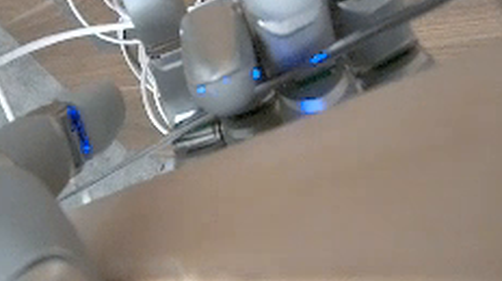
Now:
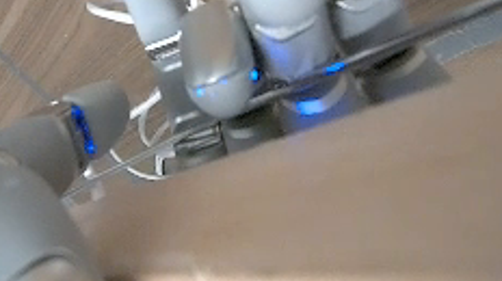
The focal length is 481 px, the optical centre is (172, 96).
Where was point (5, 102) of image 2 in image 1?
out of view
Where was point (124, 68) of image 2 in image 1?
out of view
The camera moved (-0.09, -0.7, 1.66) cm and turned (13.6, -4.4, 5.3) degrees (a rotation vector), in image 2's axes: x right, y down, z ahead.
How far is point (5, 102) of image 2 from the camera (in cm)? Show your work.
Match in image 1: out of view, so can't triangulate
Depth: about 73.2 cm
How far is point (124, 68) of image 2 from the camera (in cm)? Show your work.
Match in image 1: out of view, so can't triangulate
Depth: about 52.0 cm
